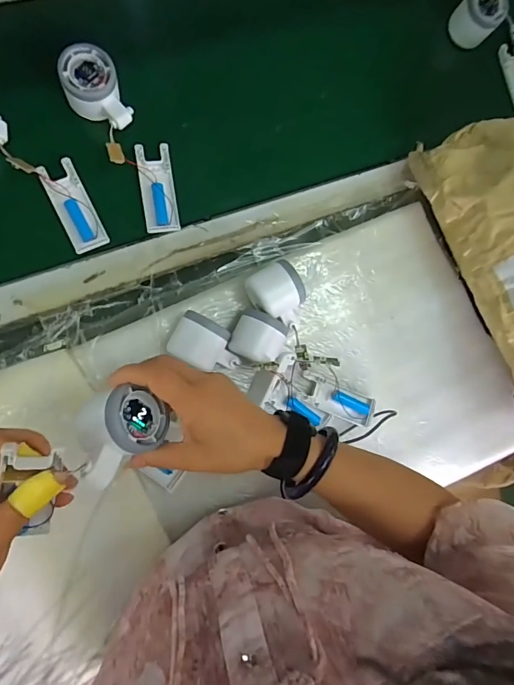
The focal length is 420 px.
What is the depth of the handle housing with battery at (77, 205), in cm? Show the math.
Edge pixels: (42, 167), (85, 253)
Physical size ≈ 11.1 cm
Size in pixels = sqrt((85 - 42)^2 + (253 - 167)^2) = 96 px
Distance = focal length * physical size / size in pixels = 420 * 11.1 / 96 = 48.6 cm
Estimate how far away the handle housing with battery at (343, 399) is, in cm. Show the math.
Edge pixels: (302, 378), (374, 410)
Physical size ≈ 10.1 cm
Size in pixels = sqrt((374 - 302)^2 + (410 - 378)^2) = 79 px
Distance = focal length * physical size / size in pixels = 420 * 10.1 / 79 = 53.7 cm
